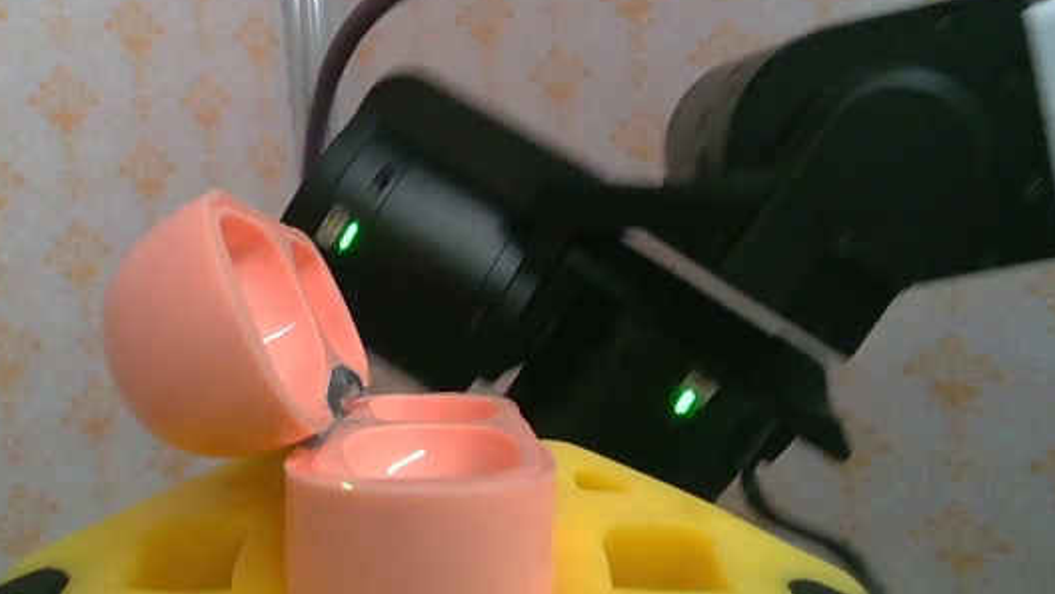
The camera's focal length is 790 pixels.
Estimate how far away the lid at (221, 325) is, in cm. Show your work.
Real span ≈ 2.1 cm
Edge pixels: (171, 216), (278, 447)
Span in pixels = √((278 − 171)² + (447 − 216)²) = 255 px
Depth = focal length × real span / span in pixels = 790 × 2.1 / 255 = 6.5 cm
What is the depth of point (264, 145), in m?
0.79
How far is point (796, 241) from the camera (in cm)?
15.6
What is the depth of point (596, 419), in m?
0.18
